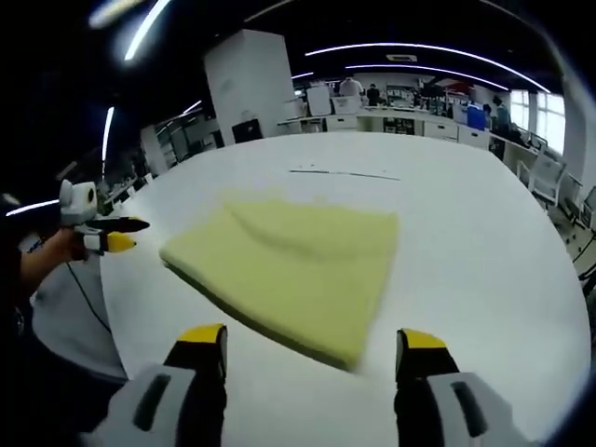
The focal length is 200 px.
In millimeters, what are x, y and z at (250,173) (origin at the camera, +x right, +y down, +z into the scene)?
(-181, -204, 582)

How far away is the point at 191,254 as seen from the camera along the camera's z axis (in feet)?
0.95

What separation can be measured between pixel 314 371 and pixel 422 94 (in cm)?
651.4

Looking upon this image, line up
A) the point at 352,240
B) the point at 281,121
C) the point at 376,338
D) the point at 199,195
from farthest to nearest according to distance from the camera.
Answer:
the point at 281,121 > the point at 199,195 > the point at 352,240 > the point at 376,338

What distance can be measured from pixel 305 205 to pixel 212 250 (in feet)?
0.59

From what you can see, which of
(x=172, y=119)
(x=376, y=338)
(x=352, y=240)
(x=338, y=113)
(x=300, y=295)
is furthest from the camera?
(x=172, y=119)

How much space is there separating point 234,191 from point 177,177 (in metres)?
0.76

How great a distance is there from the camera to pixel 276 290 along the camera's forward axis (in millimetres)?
214

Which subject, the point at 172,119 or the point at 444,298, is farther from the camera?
the point at 172,119

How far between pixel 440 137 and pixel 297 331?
2.29 meters

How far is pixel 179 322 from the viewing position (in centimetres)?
19.0

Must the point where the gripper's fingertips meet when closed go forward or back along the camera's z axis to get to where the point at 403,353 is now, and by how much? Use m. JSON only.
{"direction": "back", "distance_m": 0.052}

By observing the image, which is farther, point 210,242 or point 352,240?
point 210,242

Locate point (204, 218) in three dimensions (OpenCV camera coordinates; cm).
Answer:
(-23.2, -4.4, 39.7)

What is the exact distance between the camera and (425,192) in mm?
331

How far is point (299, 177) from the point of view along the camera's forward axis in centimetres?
47.2

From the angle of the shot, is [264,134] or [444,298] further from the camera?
[264,134]

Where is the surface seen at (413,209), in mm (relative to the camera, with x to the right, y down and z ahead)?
(178, -48, 293)

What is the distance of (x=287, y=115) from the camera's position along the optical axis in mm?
2250

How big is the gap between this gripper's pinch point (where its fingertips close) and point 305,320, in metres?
0.06

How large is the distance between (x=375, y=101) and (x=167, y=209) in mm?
5749

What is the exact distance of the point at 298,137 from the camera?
97.9 cm

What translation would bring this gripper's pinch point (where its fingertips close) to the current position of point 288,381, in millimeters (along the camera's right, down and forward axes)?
(-28, 65, 5)

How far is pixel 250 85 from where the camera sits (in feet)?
7.03

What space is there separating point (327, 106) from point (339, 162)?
2.00 metres

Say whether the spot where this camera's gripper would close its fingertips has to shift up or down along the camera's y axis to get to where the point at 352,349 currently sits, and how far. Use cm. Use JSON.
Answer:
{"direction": "down", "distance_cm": 4.1}

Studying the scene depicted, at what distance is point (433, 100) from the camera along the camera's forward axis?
11.154 feet
